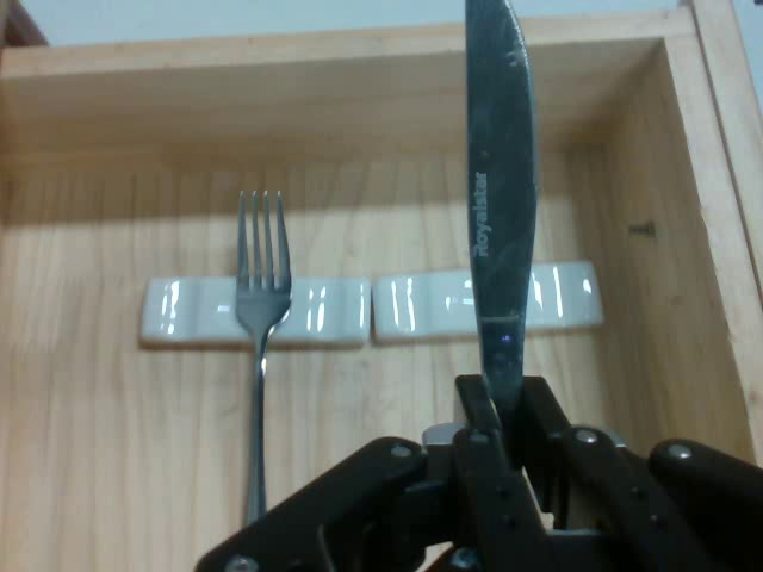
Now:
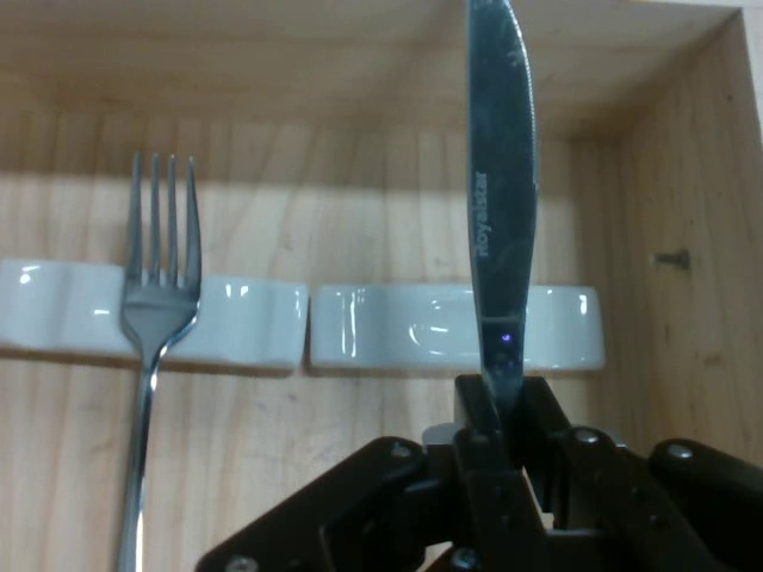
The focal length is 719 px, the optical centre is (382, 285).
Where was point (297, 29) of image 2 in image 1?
[344, 93]
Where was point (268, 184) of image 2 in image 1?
[334, 208]
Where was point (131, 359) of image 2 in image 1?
[247, 342]
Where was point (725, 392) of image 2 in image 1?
[685, 323]
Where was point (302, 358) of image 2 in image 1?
[369, 333]
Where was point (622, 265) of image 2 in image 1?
[615, 242]
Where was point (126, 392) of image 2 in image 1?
[245, 368]
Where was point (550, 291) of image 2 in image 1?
[556, 268]
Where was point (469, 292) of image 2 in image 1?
hidden
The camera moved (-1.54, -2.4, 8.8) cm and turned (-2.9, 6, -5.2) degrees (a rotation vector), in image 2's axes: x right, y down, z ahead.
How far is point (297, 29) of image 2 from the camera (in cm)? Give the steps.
Match in image 1: (344, 93)
Lens distortion: small
With the camera's turn undone = (344, 93) rotated by (2.9, -6, 5.2) degrees = (287, 45)
Disparity in y = 45 - 29 = 16 px
Pixels from centre = 45 - 285 = -240 px
Depth = (focal length · move down - pixels from centre · move ahead) / disparity = (719 · (-2.4) - (-240) · 8.8) / 16 = (-1725.6 - (-2112)) / 16 = 386.4 / 16 = 24.1 cm
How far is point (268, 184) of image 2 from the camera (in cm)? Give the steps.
Match in image 1: (334, 208)
Lens distortion: small
With the camera's turn undone = (334, 208) rotated by (2.9, -6, 5.2) degrees = (266, 162)
Disparity in y = 162 - 184 = -22 px
Pixels from centre = 162 - 285 = -123 px
Depth = (focal length · move down - pixels from centre · move ahead) / disparity = (719 · (-2.4) - (-123) · 8.8) / (-22) = (-1725.6 - (-1082.4)) / (-22) = -643.2 / (-22) = 29.2 cm
